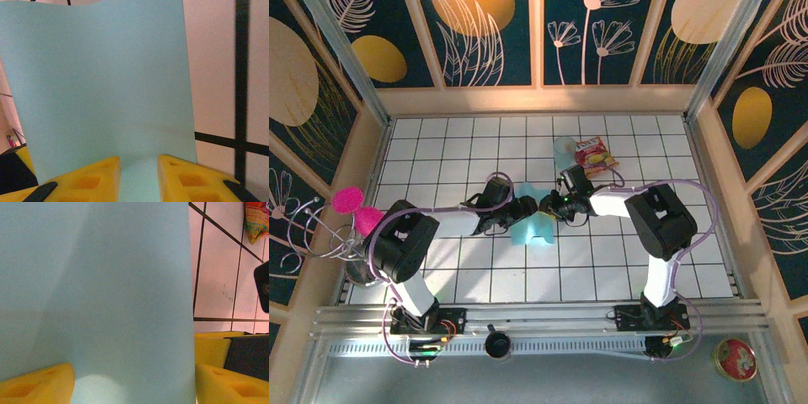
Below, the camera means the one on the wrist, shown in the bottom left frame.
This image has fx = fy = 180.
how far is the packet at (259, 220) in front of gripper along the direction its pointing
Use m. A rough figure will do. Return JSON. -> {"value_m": 0.17}
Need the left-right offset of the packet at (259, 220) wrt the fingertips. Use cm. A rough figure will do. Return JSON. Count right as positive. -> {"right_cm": 16}
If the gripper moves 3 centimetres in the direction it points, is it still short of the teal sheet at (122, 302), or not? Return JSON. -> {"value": false}
